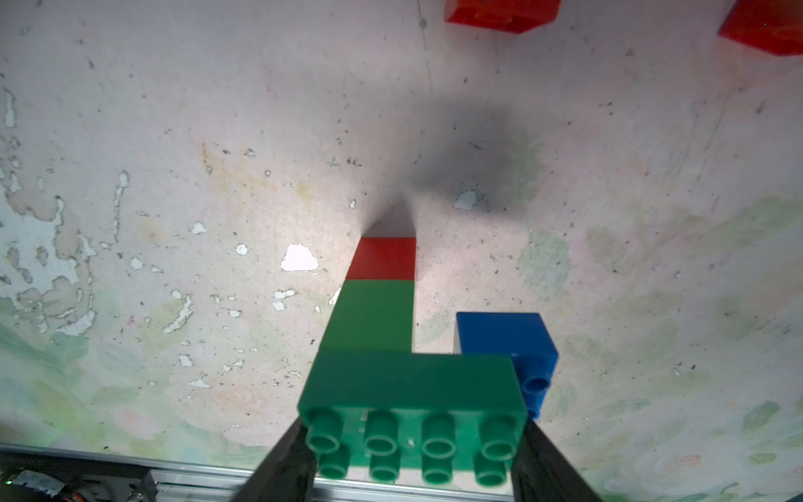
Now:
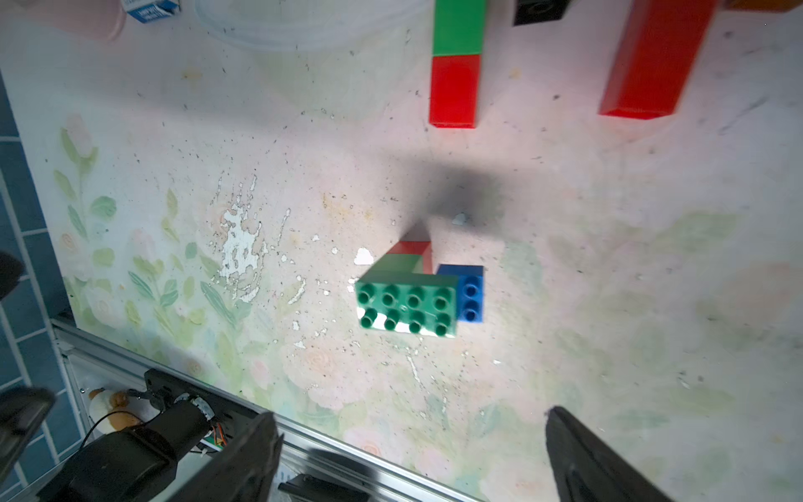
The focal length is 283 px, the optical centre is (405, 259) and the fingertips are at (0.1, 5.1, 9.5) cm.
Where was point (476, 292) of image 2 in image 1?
[545, 382]
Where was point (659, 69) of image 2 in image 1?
out of view
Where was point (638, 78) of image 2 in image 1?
out of view
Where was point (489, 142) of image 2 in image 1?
[538, 66]
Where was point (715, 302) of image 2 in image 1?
[739, 298]
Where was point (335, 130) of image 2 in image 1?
[212, 6]
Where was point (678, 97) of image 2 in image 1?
out of view
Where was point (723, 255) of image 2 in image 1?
[770, 249]
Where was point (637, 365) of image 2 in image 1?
[641, 361]
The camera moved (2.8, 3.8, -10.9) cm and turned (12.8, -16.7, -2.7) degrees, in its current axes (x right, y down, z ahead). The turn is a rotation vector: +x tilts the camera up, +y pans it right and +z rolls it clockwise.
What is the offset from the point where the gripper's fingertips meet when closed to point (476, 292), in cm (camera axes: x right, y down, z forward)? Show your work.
In image 1: (545, 382)
Lens distortion: small
With the camera's turn undone = (545, 382) rotated by (-12.8, 16.7, 2.7) degrees = (697, 525)
Parallax in y = 525 - 292 = 233 px
Pixels from centre = 525 - 259 = 266 px
Depth = (focal length * move down - pixels from centre * move ahead) / parallax = (283 * 3.8 - 266 * (-10.9)) / 233 = (1075.4 - (-2899.4)) / 233 = 3974.8 / 233 = 17.1 cm
Right of the camera = (x - centre x) * depth / focal length = (476 - 405) * 17.1 / 283 = 4.3 cm
Down from the camera = (y - centre y) * depth / focal length = (292 - 259) * 17.1 / 283 = 2.0 cm
From the fingertips = (right, down, depth) - fingertips = (4.3, 2.0, 17.1) - (0.1, 5.1, 9.5) = (4.2, -3.1, 7.6) cm
Is that point where the fingertips would close? no
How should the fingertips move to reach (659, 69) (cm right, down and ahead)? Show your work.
In image 1: out of view, so can't triangulate
Depth: about 16.0 cm
Right of the camera: about 14.4 cm
Down from the camera: about -10.1 cm
From the fingertips = (right, down, depth) - fingertips = (14.4, -10.1, 16.0) - (0.1, 5.1, 9.5) = (14.3, -15.2, 6.5) cm
Is that point where the fingertips would close? no
